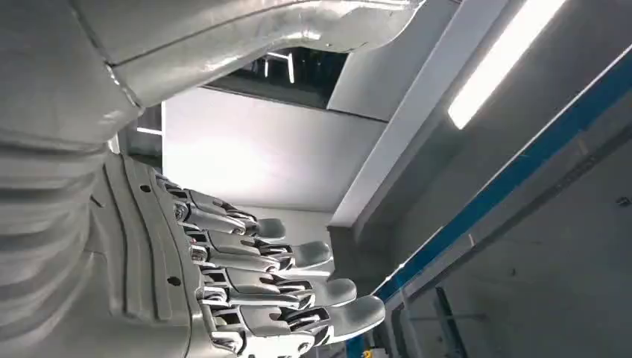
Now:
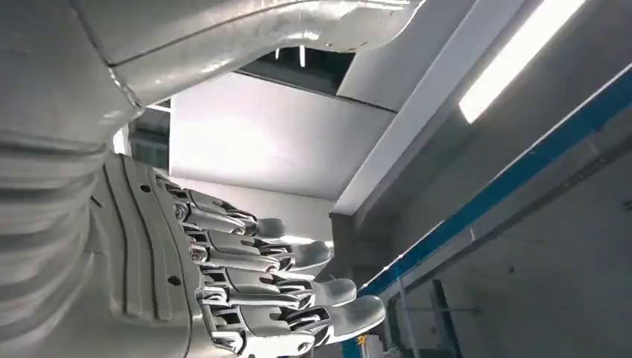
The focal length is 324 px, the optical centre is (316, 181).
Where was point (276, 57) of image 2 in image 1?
[266, 75]
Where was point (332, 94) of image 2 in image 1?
[322, 108]
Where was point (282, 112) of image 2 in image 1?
[274, 128]
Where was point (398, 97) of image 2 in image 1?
[388, 107]
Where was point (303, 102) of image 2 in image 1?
[294, 117]
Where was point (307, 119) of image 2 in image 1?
[299, 134]
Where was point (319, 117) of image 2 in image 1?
[311, 131]
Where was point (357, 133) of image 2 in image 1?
[349, 144]
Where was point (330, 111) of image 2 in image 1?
[321, 124]
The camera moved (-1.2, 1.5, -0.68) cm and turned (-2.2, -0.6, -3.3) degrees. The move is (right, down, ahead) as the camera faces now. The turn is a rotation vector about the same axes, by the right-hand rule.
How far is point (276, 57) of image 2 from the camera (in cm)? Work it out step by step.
Same point in image 1: (266, 75)
Lens distortion: small
Without the rotation = (266, 75) rotated by (2.2, 0.6, 3.3) degrees = (275, 59)
Disparity in y = 59 - 57 = 2 px, too small to triangulate
Depth by eye ~ 273.2 cm
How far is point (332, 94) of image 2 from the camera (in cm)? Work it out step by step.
Same point in image 1: (322, 108)
Lens distortion: small
Without the rotation = (322, 108) rotated by (2.2, 0.6, 3.3) degrees = (330, 95)
Disparity in x = 330 - 332 = -2 px, too small to triangulate
Depth by eye ~ 299.0 cm
